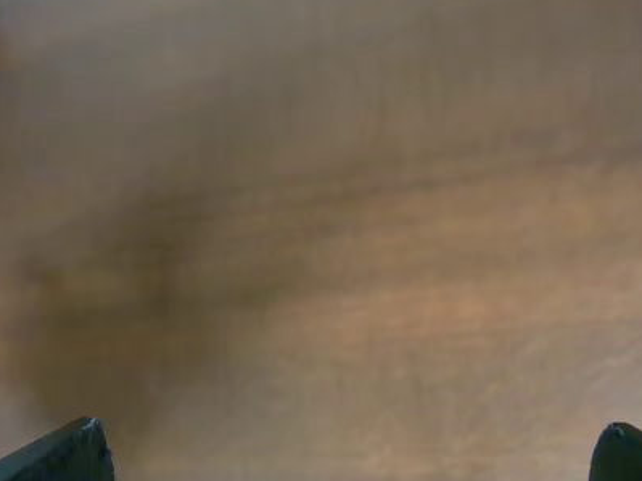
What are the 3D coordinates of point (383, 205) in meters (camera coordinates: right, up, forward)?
(0.047, 0.026, 0.388)

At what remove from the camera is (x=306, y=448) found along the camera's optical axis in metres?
0.344

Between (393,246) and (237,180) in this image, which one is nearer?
(393,246)

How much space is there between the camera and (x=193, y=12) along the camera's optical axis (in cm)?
54.7

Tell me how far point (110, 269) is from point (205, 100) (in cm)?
17.6

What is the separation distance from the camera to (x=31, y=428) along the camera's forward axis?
1.421 ft

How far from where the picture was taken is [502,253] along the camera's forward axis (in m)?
0.342

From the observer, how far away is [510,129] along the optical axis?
0.372 metres

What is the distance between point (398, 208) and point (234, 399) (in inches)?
7.19

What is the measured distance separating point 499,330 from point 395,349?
69 millimetres

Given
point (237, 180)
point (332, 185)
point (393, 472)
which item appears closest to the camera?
point (393, 472)

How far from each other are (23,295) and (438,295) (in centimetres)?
38.0

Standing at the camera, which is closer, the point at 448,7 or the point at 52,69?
the point at 448,7

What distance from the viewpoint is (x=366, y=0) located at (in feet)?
1.531

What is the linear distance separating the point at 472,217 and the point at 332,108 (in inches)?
6.12

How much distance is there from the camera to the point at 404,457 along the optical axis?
0.320 m

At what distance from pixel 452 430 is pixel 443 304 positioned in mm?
80

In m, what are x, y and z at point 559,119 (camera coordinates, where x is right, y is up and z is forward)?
(0.169, 0.085, 0.361)

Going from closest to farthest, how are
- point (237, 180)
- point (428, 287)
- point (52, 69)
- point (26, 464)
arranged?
1. point (26, 464)
2. point (428, 287)
3. point (237, 180)
4. point (52, 69)

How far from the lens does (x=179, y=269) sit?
43.5 centimetres

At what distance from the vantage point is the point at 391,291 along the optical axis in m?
0.361

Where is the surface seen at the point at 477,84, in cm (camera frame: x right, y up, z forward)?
(12.0, 11.9, 39.6)

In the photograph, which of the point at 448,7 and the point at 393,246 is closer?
the point at 393,246
